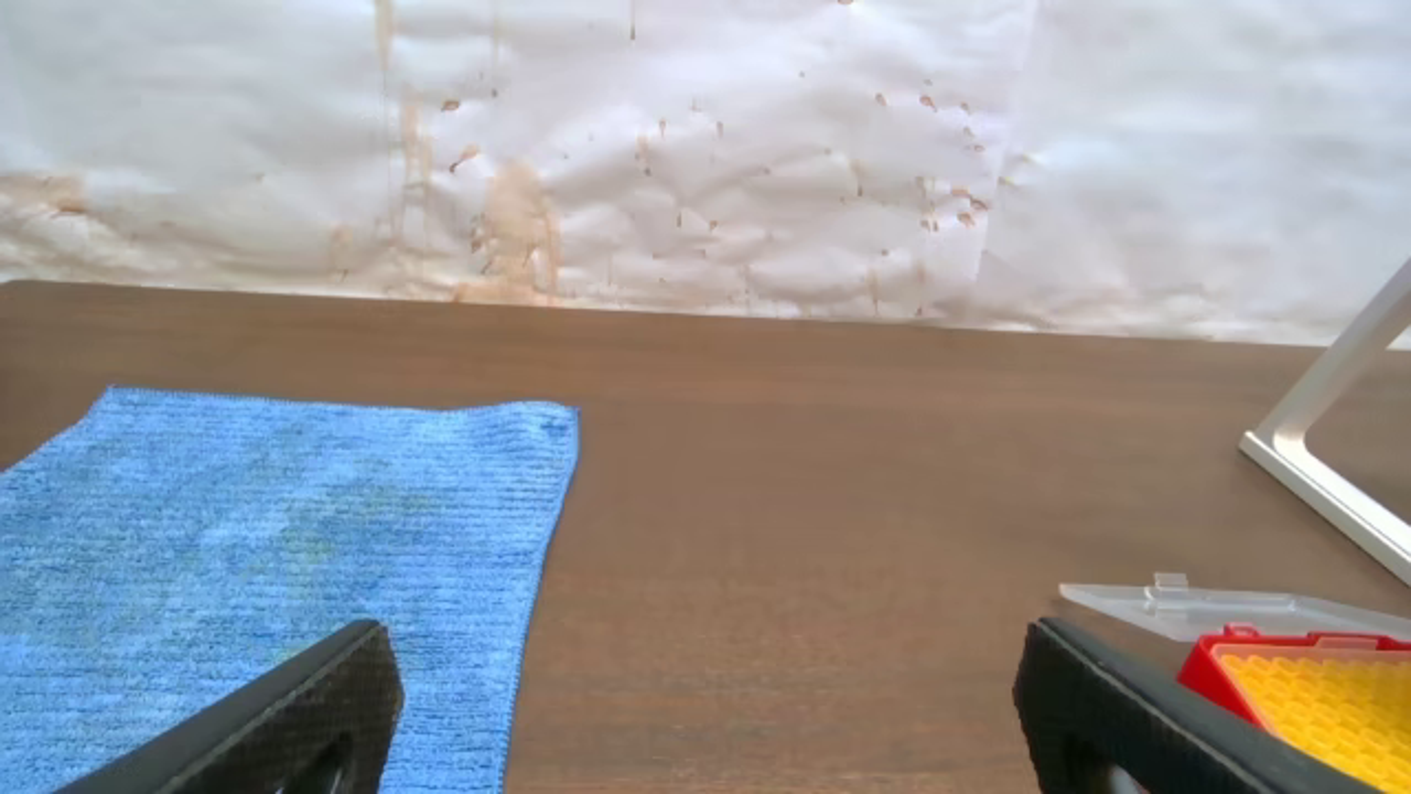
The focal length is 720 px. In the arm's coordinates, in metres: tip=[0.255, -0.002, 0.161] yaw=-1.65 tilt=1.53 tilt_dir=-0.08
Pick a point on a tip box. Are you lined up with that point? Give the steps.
Tip box: pixel (1323, 684)
Going straight down, the gripper lands: below the picture
Error right in the picture ≈ 0.214 m
Error up in the picture ≈ 0.109 m
Picture right, in the arm's axes = (cos(yaw), sin(yaw)) = (cos(-1.65), sin(-1.65)) = (-0.079, -0.997)
Picture up, in the arm's axes = (-sin(yaw), cos(yaw)) = (0.997, -0.079)
Move = error right · picture right + error up · picture up = 0.214 · (-0.079, -0.997) + 0.109 · (0.997, -0.079) = (0.092, -0.222) m
Target = tip + move = (0.255, -0.002) + (0.092, -0.222) = (0.347, -0.224) m
Length of the move = √(0.092² + (-0.222)²) = 0.240 m
Lined up (within 0.02 m)? 0.240 ≥ 0.02, so no
